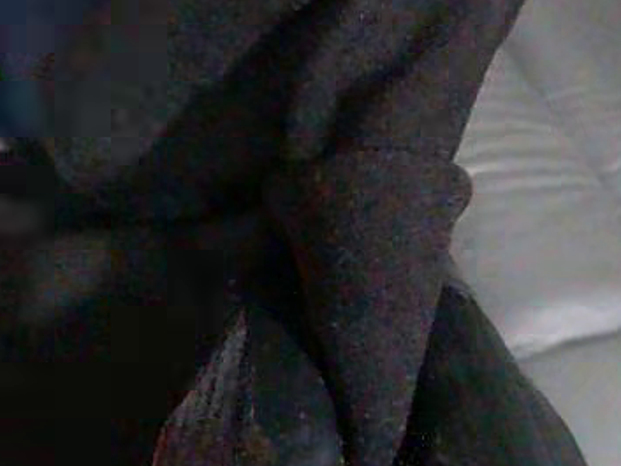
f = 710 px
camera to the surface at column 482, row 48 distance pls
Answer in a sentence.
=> That's 7.5 cm.
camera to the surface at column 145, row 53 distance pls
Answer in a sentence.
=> That's 9.7 cm.
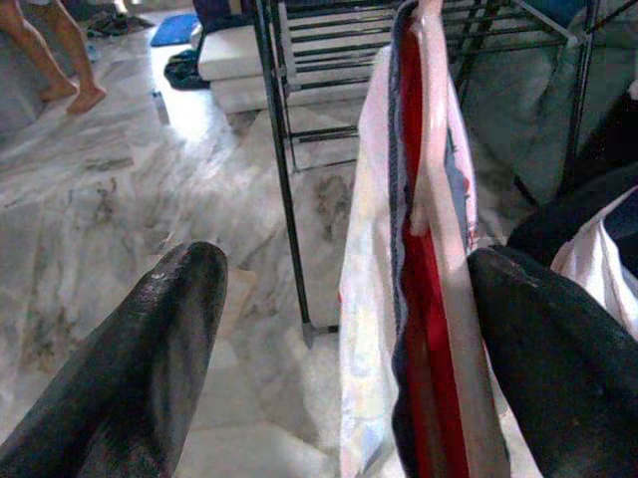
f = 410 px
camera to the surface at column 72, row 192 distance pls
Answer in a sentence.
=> That's 122.1 cm.
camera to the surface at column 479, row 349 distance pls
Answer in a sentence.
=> That's 8.3 cm.
